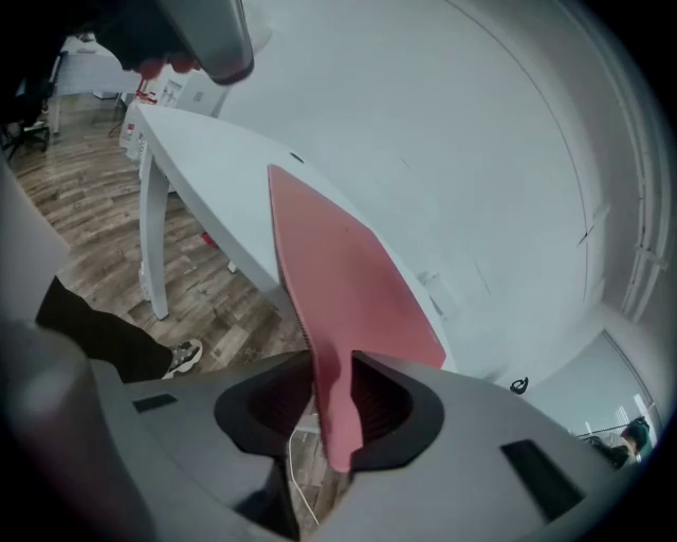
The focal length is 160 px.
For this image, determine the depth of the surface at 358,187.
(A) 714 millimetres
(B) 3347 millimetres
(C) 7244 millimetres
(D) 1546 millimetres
A
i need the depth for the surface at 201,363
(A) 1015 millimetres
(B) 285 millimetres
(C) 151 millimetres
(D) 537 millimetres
D
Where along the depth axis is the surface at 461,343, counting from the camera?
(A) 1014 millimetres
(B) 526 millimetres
A
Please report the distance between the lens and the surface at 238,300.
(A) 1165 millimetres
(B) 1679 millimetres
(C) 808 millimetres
C
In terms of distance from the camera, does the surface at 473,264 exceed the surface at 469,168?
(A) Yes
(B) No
A
